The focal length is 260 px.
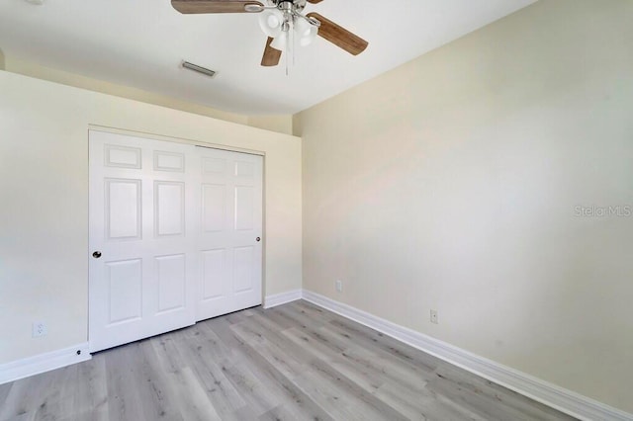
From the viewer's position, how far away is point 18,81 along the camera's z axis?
207 centimetres

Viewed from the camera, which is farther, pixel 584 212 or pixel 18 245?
pixel 18 245

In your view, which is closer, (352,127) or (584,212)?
(584,212)

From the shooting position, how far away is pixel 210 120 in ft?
9.98

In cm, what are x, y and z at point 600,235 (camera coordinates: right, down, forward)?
(180, 16, 164)

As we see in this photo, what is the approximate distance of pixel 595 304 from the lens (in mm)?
1646

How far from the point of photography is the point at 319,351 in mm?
2457

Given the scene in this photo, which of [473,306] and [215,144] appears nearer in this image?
[473,306]

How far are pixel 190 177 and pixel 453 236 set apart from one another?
280cm

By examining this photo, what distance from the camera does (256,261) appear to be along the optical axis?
357cm

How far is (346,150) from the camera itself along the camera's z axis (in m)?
3.24

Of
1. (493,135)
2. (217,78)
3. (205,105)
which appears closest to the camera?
(493,135)

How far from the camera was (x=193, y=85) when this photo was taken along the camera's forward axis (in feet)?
9.89

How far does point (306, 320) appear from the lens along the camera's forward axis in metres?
3.12

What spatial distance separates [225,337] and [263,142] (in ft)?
7.85

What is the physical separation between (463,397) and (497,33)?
109 inches

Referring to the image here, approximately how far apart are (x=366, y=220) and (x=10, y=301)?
126 inches

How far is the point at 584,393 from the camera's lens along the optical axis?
168 cm

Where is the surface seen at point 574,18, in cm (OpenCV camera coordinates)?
(170, -127, 171)

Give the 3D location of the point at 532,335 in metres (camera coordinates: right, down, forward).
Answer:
(1.57, 0.91, 1.88)

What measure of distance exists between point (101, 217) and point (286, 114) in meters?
2.72

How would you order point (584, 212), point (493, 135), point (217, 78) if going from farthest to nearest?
point (217, 78), point (493, 135), point (584, 212)

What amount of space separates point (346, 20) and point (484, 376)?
3.00 metres
